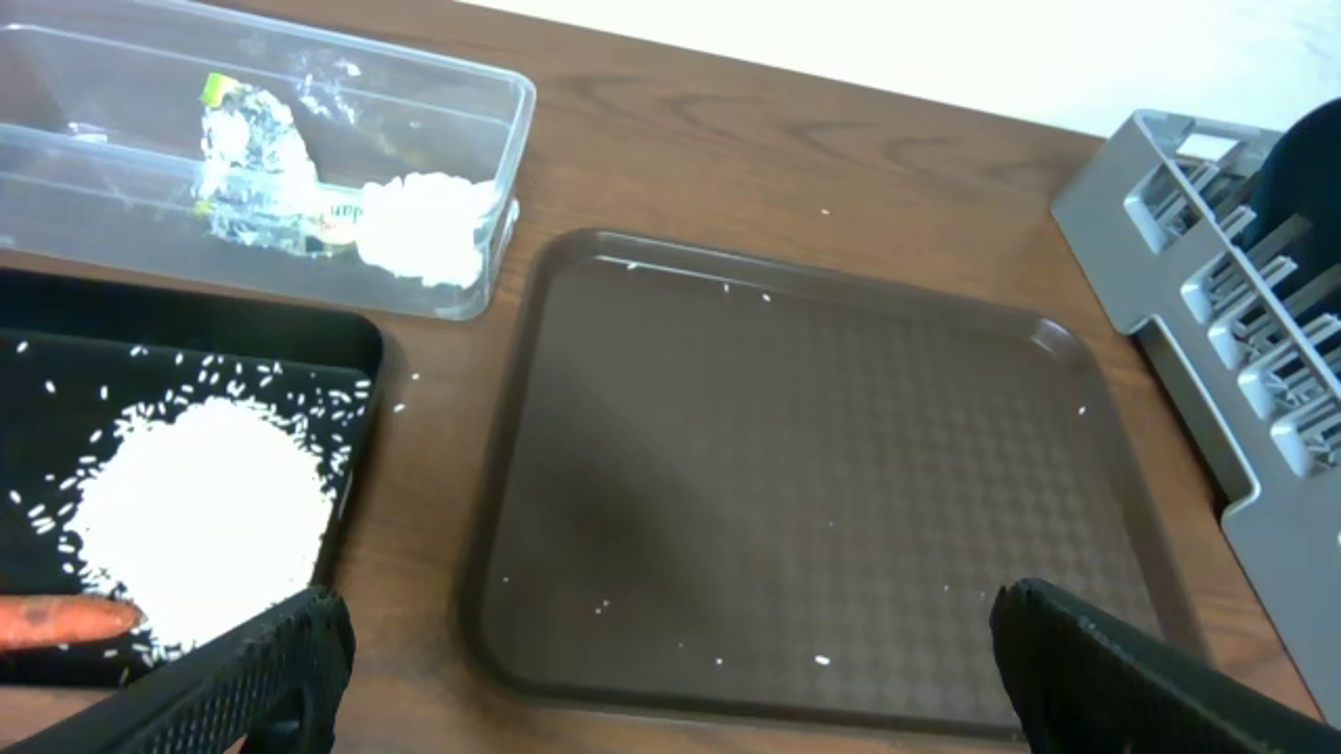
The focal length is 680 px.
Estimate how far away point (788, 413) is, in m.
0.426
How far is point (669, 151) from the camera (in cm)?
55.9
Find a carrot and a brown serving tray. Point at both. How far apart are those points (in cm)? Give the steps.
Carrot: pixel (45, 621), depth ≈ 27.2 cm
Brown serving tray: pixel (811, 449), depth ≈ 41.4 cm
Gap in the image plane ≈ 34.1 cm
Depth gap = 41.4 - 27.2 = 14.2 cm
Distance = √(gap in the image plane² + depth gap²) = √(34.1² + 14.2²) = 36.9 cm
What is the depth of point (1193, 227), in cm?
48.8
